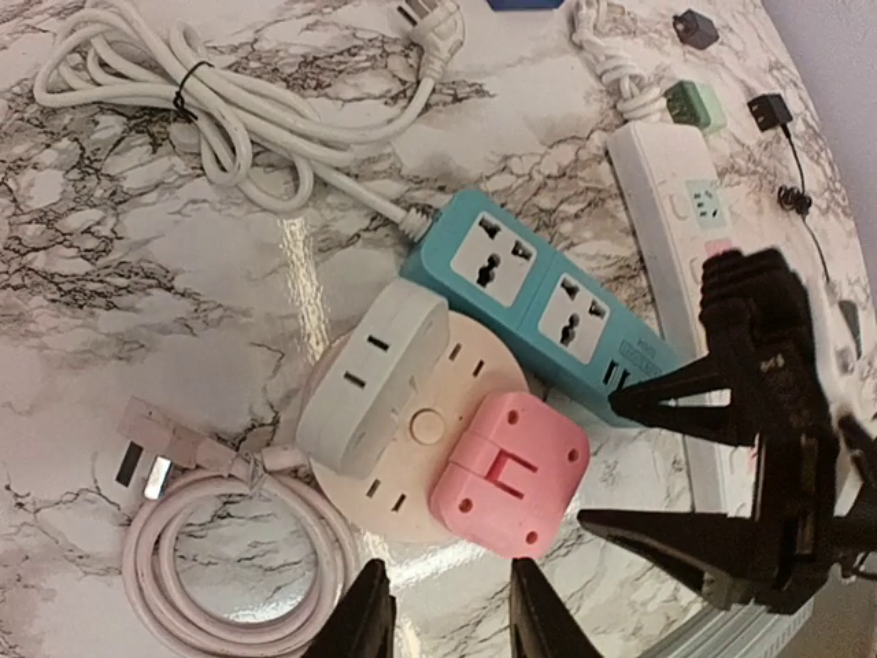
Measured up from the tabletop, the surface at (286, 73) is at 0.0 inches.
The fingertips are 4.7 inches off the tabletop.
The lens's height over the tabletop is 8.3 inches.
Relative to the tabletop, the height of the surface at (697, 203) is 1.2 inches.
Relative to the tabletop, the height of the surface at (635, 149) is 1.1 inches.
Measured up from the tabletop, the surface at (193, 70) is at 1.4 inches.
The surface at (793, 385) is 6.1 inches above the tabletop.
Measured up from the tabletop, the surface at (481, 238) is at 1.2 inches.
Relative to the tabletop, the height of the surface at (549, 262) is 1.2 inches.
